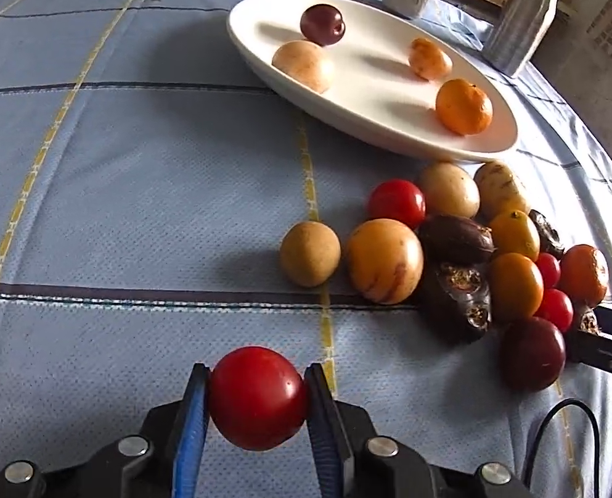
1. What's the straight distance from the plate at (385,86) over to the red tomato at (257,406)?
282 millimetres.
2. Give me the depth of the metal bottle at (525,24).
413 millimetres.
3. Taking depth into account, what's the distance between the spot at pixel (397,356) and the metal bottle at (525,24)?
534 millimetres.
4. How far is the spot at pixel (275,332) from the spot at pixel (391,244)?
64 millimetres.
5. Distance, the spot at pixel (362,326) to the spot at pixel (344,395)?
35 millimetres.
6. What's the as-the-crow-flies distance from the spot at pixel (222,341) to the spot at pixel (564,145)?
455 millimetres.
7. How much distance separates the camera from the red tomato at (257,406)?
98 millimetres.
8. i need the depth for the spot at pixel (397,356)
168 millimetres.
